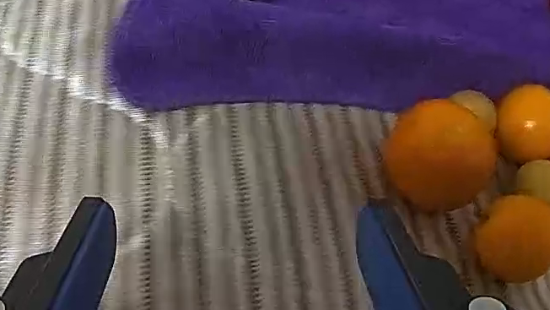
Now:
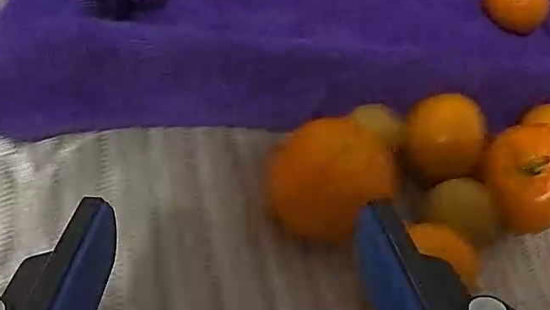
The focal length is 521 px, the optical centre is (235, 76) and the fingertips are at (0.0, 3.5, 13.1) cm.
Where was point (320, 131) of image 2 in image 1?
[428, 110]
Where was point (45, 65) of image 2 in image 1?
[185, 39]
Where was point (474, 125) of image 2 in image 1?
out of view
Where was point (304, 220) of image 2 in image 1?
[419, 190]
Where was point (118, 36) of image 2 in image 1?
[249, 17]
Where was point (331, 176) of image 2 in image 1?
[442, 151]
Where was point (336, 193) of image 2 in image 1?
[445, 166]
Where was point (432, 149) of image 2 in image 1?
[520, 133]
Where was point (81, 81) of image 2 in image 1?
[215, 56]
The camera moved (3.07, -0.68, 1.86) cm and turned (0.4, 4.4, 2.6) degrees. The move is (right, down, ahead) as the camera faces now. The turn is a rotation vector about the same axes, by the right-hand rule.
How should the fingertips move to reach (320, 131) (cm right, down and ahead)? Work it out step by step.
Same point in image 1: (428, 110)
Lens distortion: too large to triangulate
Estimated depth ~ 16.1 cm
Right of the camera = (x - centre x) * depth / focal length = (320 - 235) * 16.1 / 521 = 2.6 cm
Down from the camera = (y - centre y) * depth / focal length = (131 - 76) * 16.1 / 521 = 1.7 cm
From the fingertips = (right, down, depth) - fingertips = (2.6, 1.7, 16.1) - (0.0, 3.5, 13.1) = (2.6, -1.8, 3.0) cm
Is that point where the fingertips would close? no
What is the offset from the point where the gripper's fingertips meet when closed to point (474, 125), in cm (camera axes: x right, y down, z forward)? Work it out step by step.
Same point in image 1: out of view, so can't triangulate
Estimated depth ~ 17.9 cm
Right of the camera ~ 8.9 cm
Down from the camera ~ 1.8 cm
From the fingertips = (right, down, depth) - fingertips = (8.9, 1.8, 17.9) - (0.0, 3.5, 13.1) = (8.9, -1.7, 4.8) cm
Is that point where the fingertips would close? no
